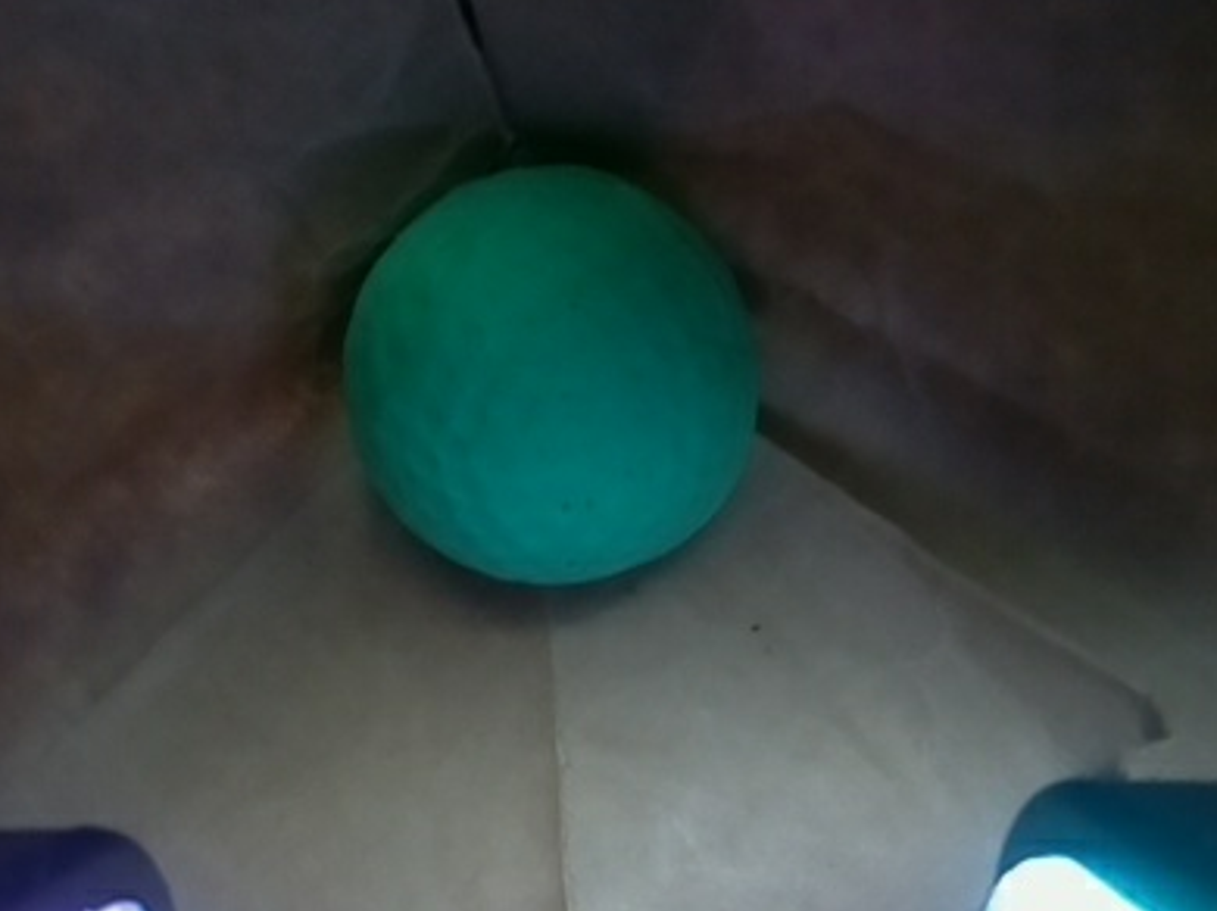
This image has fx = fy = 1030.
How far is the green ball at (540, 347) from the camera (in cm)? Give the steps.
Actual span ≈ 4.0 cm
Edge pixels: (484, 179), (616, 573)
Apparent span = sqrt((616 - 484)^2 + (573 - 179)^2) = 416 px
Distance = focal length * actual span / apparent span = 1030 * 4.0 / 416 = 9.9 cm
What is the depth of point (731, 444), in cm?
10.2
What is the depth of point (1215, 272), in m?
0.087
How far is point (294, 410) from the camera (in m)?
0.120
